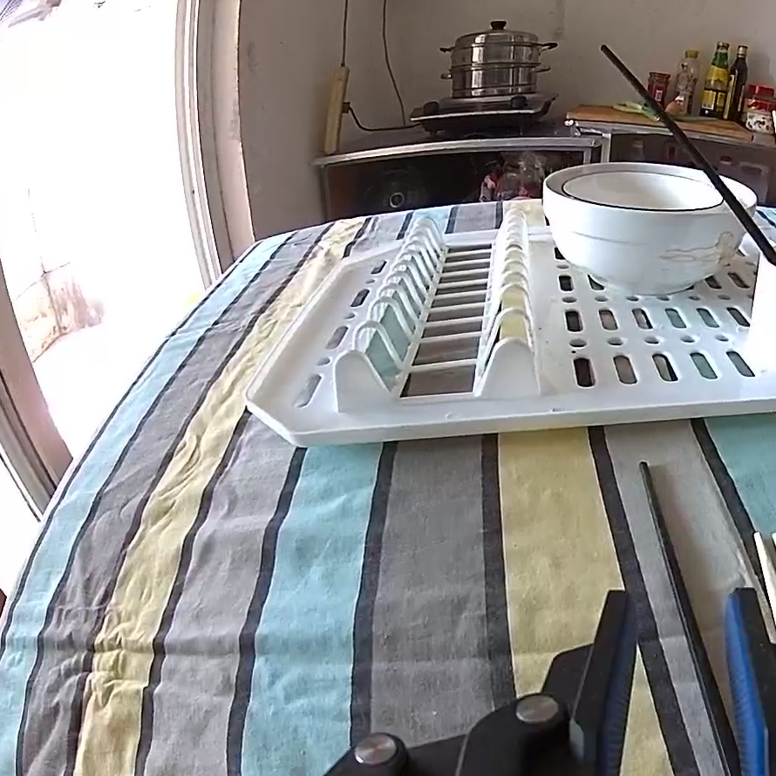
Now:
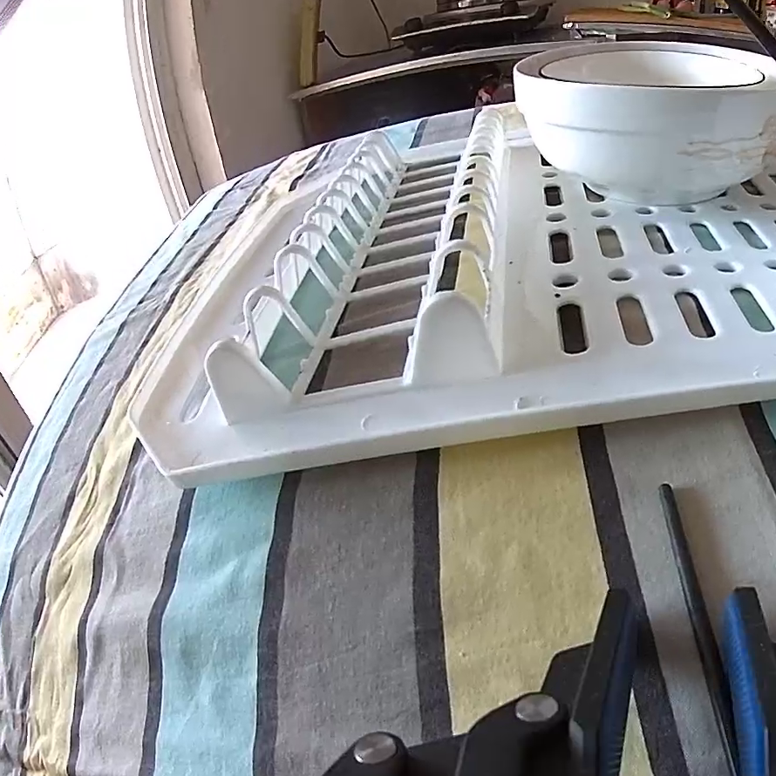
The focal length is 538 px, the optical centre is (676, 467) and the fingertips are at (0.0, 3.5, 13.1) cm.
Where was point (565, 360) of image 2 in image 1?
[580, 390]
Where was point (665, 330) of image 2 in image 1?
[645, 376]
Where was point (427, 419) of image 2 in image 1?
[493, 414]
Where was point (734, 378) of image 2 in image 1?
[688, 403]
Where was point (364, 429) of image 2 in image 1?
[448, 418]
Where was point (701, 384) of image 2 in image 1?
[667, 406]
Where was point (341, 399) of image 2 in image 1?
[428, 402]
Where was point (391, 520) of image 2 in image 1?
[466, 474]
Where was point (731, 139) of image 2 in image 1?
[696, 248]
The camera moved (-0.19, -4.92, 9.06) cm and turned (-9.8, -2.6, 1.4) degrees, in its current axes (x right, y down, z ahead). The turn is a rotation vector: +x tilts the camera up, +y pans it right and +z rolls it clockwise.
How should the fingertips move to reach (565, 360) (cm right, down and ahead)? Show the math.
In image 1: (580, 390)
Lens distortion: small
Without the rotation = (580, 390) rotated by (9.8, 2.6, -1.4) degrees = (599, 296)
Parallax in y = 296 − 360 = -64 px
Pixels from centre = 296 − 467 = -171 px
Depth = (focal length × move down − pixels from centre × move ahead) ÷ parallax = (538 × (-4.92) − (-171) × 9.06) ÷ (-64) = (-2646.96 − (-1549.26)) ÷ (-64) = -1097.7 ÷ (-64) = 17.2 cm
Right of the camera ≈ -3.7 cm
Down from the camera ≈ -3.5 cm
Offset = (right, down, depth) − fingertips = (-3.7, -3.5, 17.2) − (0.0, 3.5, 13.1) = (-3.7, -7.0, 4.1) cm
Between the fingers? no
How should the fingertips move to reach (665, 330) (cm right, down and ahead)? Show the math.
In image 1: (645, 376)
Lens distortion: small
Without the rotation = (645, 376) rotated by (9.8, 2.6, -1.4) degrees = (665, 278)
Parallax in y = 278 − 330 = -52 px
Pixels from centre = 278 − 467 = -189 px
Depth = (focal length × move down − pixels from centre × move ahead) ÷ parallax = (538 × (-4.92) − (-189) × 9.06) ÷ (-52) = (-2646.96 − (-1712.34)) ÷ (-52) = -934.62 ÷ (-52) = 18.0 cm
Right of the camera = (x − centre x) × depth ÷ focal length = (665 − 676) × 18.0 ÷ 538 = -0.4 cm
Down from the camera = (y − centre y) × depth ÷ focal length = (330 − 467) × 18.0 ÷ 538 = -4.6 cm
Offset = (right, down, depth) − fingertips = (-0.4, -4.6, 18.0) − (0.0, 3.5, 13.1) = (-0.4, -8.1, 4.9) cm
Between the fingers? no
